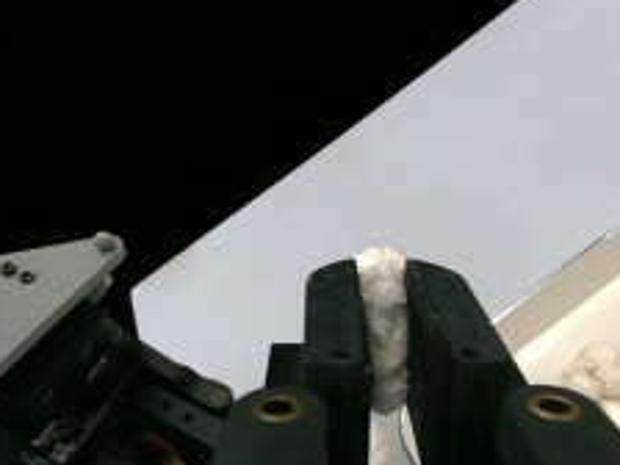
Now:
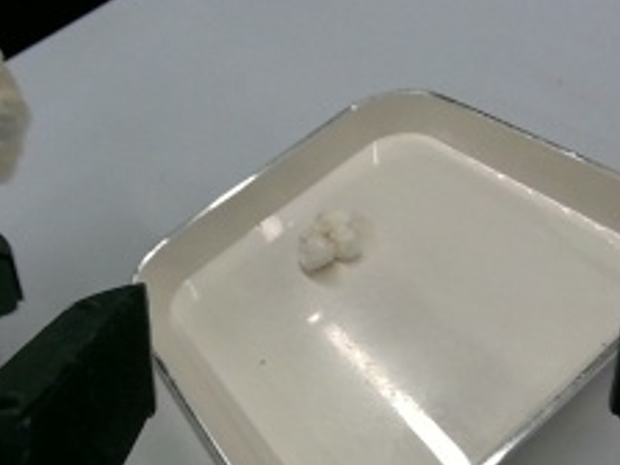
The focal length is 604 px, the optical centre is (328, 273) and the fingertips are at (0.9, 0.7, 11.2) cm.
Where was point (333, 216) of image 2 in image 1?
[597, 353]
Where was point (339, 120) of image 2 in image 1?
[593, 249]
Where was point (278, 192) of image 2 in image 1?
[535, 322]
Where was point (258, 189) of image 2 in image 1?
[515, 320]
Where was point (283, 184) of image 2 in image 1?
[539, 314]
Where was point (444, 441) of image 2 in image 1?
out of view
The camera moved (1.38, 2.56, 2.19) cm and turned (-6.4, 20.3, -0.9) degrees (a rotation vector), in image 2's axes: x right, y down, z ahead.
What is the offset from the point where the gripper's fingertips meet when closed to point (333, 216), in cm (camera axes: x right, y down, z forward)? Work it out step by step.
Match in image 1: (597, 353)
Lens distortion: small
Corrected for the turn = (597, 353) rotated by (6.4, -20.3, 0.9) degrees = (365, 283)
Shift in y = 283 - 216 = 67 px
Pixels from centre = 283 - 273 = 10 px
Depth = (focal length × move down - pixels from centre × move ahead) / shift = (604 × 2.56 - 10 × 2.19) / 67 = (1546.24 - 21.9) / 67 = 1524.34 / 67 = 22.8 cm
Right of the camera = (x - centre x) × depth / focal length = (333 - 328) × 22.8 / 604 = 0.2 cm
Down from the camera = (y - centre y) × depth / focal length = (216 - 273) × 22.8 / 604 = -2.2 cm
Offset = (right, down, depth) - fingertips = (0.2, -2.2, 22.8) - (0.9, 0.7, 11.2) = (-0.7, -2.9, 11.6) cm
Would closing now pinch that exact spot? no
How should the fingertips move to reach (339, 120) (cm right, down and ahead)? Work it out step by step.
Match in image 1: (593, 249)
Lens distortion: small
Corrected for the turn = (593, 249) rotated by (6.4, -20.3, 0.9) degrees = (366, 187)
Shift in y = 187 - 120 = 67 px
Pixels from centre = 187 - 273 = -86 px
Depth = (focal length × move down - pixels from centre × move ahead) / shift = (604 × 2.56 - (-86) × 2.19) / 67 = (1546.24 - (-188.34)) / 67 = 1734.58 / 67 = 25.9 cm
Right of the camera = (x - centre x) × depth / focal length = (339 - 328) × 25.9 / 604 = 0.5 cm
Down from the camera = (y - centre y) × depth / focal length = (120 - 273) × 25.9 / 604 = -6.6 cm
Offset = (right, down, depth) - fingertips = (0.5, -6.6, 25.9) - (0.9, 0.7, 11.2) = (-0.4, -7.3, 14.7) cm
Would closing now pinch that exact spot? no
